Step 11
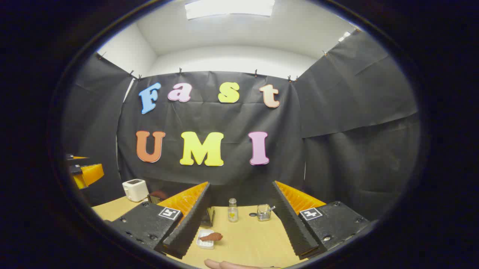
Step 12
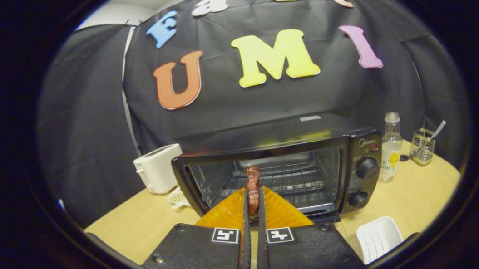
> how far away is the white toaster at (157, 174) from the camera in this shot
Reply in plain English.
The white toaster at (157, 174) sits about 17.6 inches away.
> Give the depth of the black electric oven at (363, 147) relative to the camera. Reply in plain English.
5.7 inches from the camera.
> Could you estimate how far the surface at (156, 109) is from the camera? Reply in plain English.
Maybe 26.2 inches.
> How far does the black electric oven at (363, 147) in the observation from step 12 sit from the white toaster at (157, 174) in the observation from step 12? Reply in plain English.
roughly 22.6 inches
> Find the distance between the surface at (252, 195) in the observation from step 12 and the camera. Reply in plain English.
4.7 inches.
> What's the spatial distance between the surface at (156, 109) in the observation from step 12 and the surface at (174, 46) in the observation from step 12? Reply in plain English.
About 15.4 inches.
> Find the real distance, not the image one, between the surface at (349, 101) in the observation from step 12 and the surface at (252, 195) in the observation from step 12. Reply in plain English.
It comes to 24.0 inches.
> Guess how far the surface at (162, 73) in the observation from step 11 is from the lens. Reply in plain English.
I'd say 37.4 inches.
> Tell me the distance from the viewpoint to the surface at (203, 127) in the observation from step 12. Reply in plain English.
The camera is 25.1 inches from the surface at (203, 127) in the observation from step 12.
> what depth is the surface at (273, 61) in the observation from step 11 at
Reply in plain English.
Estimated at 54.0 inches.
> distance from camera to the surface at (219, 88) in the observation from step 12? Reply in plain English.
I'd say 23.8 inches.
